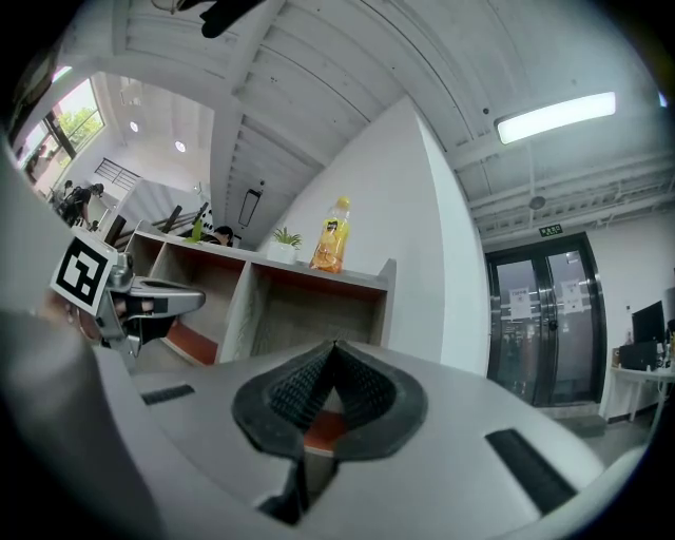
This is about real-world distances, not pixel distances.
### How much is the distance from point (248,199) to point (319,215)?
It's about 2002mm.

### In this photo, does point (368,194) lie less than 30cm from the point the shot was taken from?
No.

